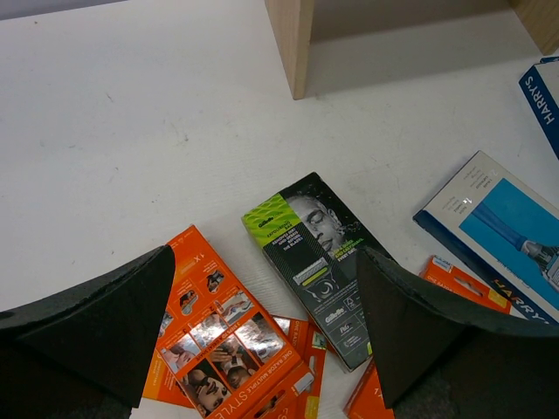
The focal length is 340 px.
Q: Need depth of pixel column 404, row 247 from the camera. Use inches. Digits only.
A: 15.9
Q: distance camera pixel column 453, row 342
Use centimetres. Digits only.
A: 6.9
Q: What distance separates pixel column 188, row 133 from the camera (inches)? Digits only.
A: 18.1
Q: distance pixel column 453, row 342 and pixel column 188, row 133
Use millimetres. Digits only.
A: 440
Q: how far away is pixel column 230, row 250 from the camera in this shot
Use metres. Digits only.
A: 0.402
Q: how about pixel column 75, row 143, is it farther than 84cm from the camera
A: Nope
